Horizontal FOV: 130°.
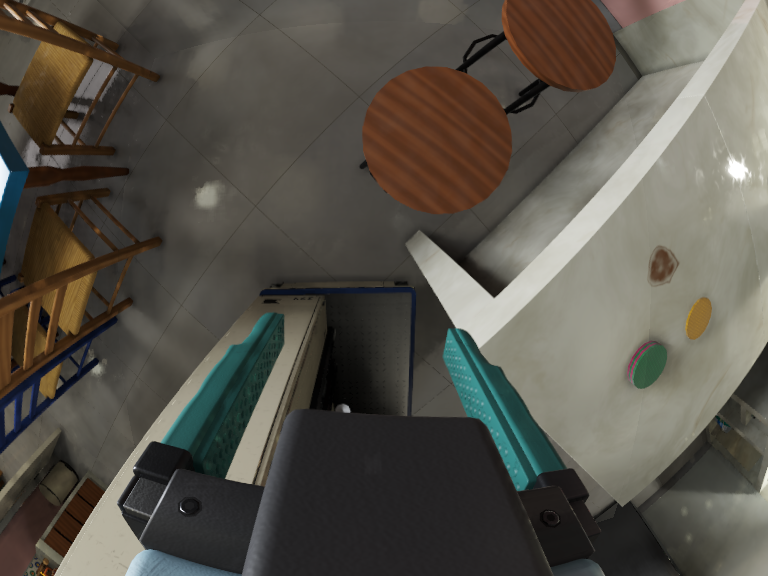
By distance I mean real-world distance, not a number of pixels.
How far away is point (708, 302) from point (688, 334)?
80 mm

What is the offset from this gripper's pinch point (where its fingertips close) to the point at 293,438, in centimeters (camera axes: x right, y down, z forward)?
(-0.3, -0.4, -12.6)

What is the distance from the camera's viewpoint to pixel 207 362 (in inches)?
28.30

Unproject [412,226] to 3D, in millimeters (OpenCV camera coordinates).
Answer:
(114, -246, 1341)

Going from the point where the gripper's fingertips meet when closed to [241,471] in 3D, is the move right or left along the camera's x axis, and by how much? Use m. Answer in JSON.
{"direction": "left", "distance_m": 0.201}

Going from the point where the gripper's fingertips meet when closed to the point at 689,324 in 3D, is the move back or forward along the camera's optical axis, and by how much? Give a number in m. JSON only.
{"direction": "forward", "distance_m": 0.297}

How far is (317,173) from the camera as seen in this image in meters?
1.257

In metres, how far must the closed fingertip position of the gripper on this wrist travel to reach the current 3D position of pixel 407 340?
1.166

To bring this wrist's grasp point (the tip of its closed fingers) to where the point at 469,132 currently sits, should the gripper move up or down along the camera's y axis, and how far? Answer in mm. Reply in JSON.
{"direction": "up", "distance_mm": 346}

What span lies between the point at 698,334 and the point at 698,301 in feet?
0.264

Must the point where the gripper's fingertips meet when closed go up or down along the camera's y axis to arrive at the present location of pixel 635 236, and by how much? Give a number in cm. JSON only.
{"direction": "up", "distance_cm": 10.2}

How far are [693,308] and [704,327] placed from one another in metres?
0.081

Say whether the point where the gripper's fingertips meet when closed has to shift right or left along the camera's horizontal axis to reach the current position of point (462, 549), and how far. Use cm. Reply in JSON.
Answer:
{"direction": "right", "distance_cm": 1.7}

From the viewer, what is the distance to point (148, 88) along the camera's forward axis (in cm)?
107.5

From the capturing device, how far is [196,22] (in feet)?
3.288

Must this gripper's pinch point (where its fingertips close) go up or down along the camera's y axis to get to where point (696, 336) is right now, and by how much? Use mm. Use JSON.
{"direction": "down", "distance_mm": 74}

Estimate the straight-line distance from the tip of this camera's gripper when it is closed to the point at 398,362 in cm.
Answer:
120.9

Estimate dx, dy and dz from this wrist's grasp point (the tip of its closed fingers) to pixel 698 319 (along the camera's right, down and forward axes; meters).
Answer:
(0.627, 0.038, 0.296)

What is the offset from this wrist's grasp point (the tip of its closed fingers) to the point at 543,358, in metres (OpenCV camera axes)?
(0.247, 0.081, 0.294)

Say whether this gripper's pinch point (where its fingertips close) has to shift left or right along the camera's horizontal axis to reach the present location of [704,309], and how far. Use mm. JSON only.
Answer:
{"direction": "right", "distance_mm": 642}
